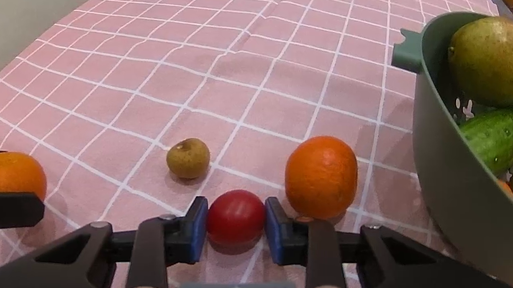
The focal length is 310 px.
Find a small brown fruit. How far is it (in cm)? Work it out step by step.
Location: (188, 158)
Edges: (165, 159), (210, 159)
Apparent span = 210 − 165 = 45 px
Physical span ≈ 2.8 cm
Distance = focal length × physical span / apparent span = 310 × 2.8 / 45 = 19.3 cm
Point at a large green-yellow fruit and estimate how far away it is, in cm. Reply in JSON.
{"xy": [493, 62], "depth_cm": 14.1}
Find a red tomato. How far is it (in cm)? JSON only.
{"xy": [235, 217], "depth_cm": 12.6}
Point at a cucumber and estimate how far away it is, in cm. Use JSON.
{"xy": [500, 136], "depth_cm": 12.4}
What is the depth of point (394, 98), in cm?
23.8
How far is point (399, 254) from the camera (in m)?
0.07
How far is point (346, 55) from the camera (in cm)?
28.0
